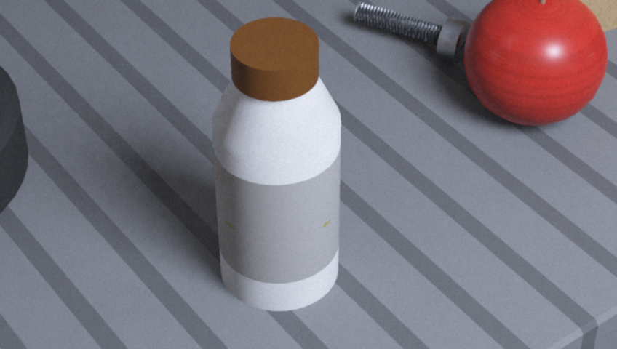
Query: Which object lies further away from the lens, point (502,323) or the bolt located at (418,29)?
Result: bolt located at (418,29)
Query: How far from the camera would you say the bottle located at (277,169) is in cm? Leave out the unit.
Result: 47.7
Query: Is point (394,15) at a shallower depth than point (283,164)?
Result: No.
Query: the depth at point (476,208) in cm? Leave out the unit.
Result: 56.6
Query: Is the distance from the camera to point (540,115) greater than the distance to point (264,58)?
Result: Yes.
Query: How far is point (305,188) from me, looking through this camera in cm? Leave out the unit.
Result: 48.6
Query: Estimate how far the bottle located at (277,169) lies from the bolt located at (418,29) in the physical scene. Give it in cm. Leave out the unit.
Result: 18.2
